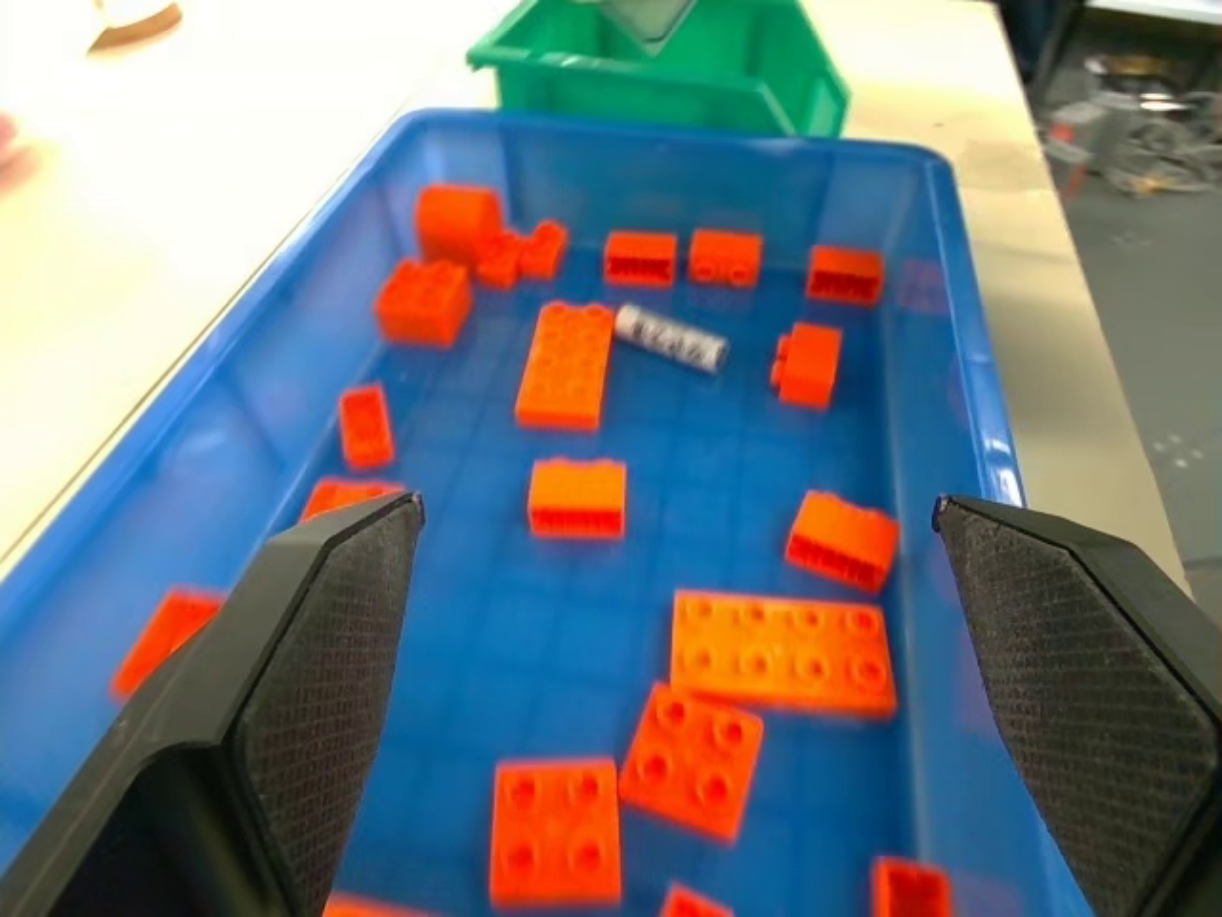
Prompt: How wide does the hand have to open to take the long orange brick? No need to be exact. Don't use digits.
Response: three centimetres

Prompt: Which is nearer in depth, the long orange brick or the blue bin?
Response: the blue bin

